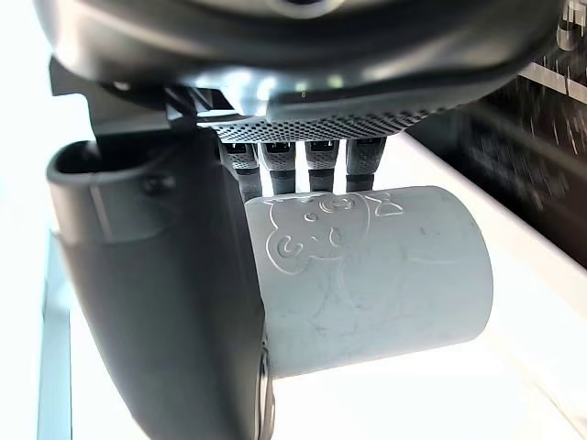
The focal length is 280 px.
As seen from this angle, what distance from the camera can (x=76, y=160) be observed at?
4.5 cm

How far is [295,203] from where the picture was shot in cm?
11.0

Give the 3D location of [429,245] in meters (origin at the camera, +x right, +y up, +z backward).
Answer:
(0.048, -0.009, -0.103)

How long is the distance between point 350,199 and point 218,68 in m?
0.075

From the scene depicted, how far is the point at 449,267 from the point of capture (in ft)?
0.332

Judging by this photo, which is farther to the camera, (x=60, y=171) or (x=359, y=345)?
(x=359, y=345)

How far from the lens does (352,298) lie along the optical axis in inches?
3.70

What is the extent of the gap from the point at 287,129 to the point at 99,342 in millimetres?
65

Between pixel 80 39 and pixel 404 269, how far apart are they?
0.101 meters

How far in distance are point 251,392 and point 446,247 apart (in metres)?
0.082

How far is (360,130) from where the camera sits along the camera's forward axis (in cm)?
8.2

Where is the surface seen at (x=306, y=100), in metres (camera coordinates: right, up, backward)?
(0.001, 0.023, -0.052)

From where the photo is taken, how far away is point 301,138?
88 millimetres

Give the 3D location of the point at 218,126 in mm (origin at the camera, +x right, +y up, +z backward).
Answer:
(-22, 25, -75)

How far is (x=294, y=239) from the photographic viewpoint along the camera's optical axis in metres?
0.101

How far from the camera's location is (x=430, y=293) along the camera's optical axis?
0.323ft

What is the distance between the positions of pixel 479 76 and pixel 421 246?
65mm

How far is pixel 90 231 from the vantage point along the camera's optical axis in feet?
0.139

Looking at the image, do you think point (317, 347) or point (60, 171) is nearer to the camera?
point (60, 171)
